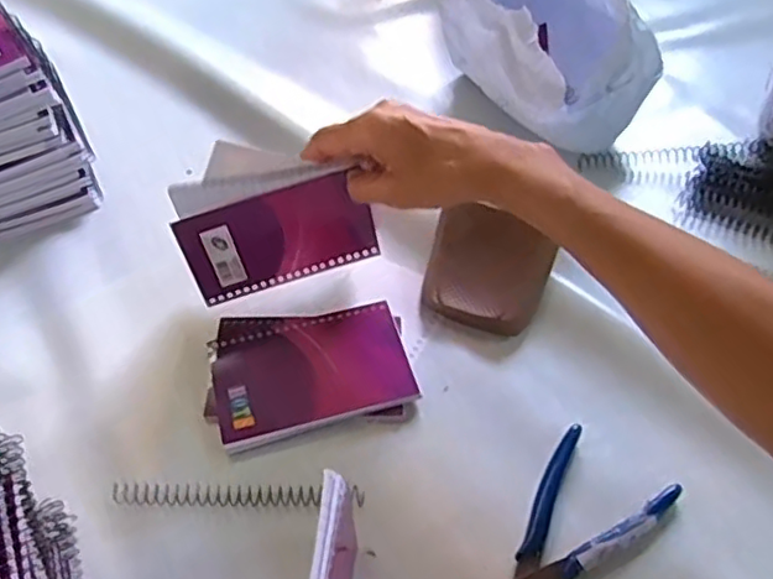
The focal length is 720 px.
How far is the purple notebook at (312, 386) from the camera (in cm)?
48.5
